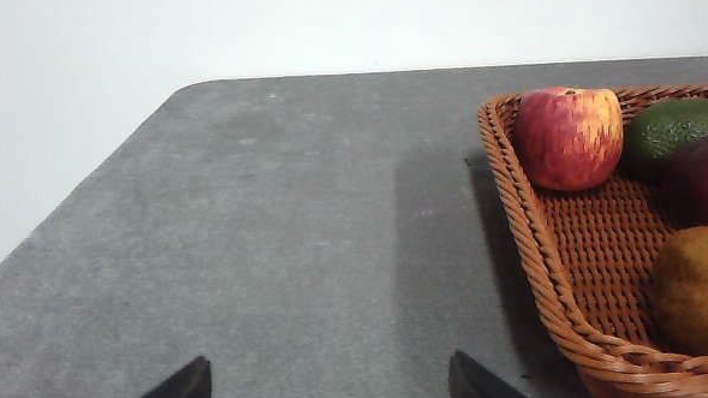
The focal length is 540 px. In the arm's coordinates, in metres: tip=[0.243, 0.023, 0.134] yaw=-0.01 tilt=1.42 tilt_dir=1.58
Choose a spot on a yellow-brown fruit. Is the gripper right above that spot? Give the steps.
Yellow-brown fruit: pixel (683, 289)
Where the gripper would land: below the image
Error right in the image ≈ 0.151 m
Error up in the image ≈ 0.112 m
Image right, in the arm's axes = (cos(yaw), sin(yaw)) = (cos(-0.01), sin(-0.01)) = (1.000, -0.010)
Image up, in the arm's axes = (-sin(yaw), cos(yaw)) = (0.010, 1.000)
Move = error right × image right + error up × image up = 0.151 × (1.000, -0.010) + 0.112 × (0.010, 1.000) = (0.152, 0.110) m
New position = tip + move = (0.243, 0.023) + (0.152, 0.110) = (0.395, 0.133) m
Length of the move = √(0.152² + 0.110²) = 0.188 m
Lined up (within 0.02 m)? 0.188 ≥ 0.02, so no
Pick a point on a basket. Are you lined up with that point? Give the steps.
Basket: pixel (540, 238)
Where the gripper would land: below the image
Error right in the image ≈ 0.094 m
Error up in the image ≈ 0.134 m
Image right, in the arm's axes = (cos(yaw), sin(yaw)) = (cos(-0.01), sin(-0.01)) = (1.000, -0.010)
Image up, in the arm's axes = (-sin(yaw), cos(yaw)) = (0.010, 1.000)
Move = error right × image right + error up × image up = 0.094 × (1.000, -0.010) + 0.134 × (0.010, 1.000) = (0.095, 0.133) m
New position = tip + move = (0.243, 0.023) + (0.095, 0.133) = (0.338, 0.156) m
Length of the move = √(0.095² + 0.133²) = 0.163 m
Lined up (within 0.02 m)? 0.163 ≥ 0.02, so no
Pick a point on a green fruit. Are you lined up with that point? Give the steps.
Green fruit: pixel (665, 130)
Where the gripper would land: below the image
Error right in the image ≈ 0.215 m
Error up in the image ≈ 0.260 m
Image right, in the arm's axes = (cos(yaw), sin(yaw)) = (cos(-0.01), sin(-0.01)) = (1.000, -0.010)
Image up, in the arm's axes = (-sin(yaw), cos(yaw)) = (0.010, 1.000)
Move = error right × image right + error up × image up = 0.215 × (1.000, -0.010) + 0.260 × (0.010, 1.000) = (0.218, 0.258) m
New position = tip + move = (0.243, 0.023) + (0.218, 0.258) = (0.461, 0.281) m
Length of the move = √(0.218² + 0.258²) = 0.338 m
Lined up (within 0.02 m)? 0.338 ≥ 0.02, so no
